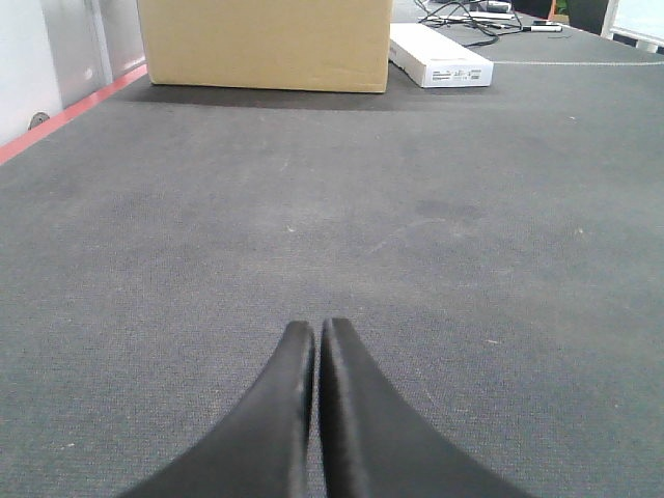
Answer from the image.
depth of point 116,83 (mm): 1026
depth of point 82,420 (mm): 294
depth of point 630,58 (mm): 1309
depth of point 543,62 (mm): 1257
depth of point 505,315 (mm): 382
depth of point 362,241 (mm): 476
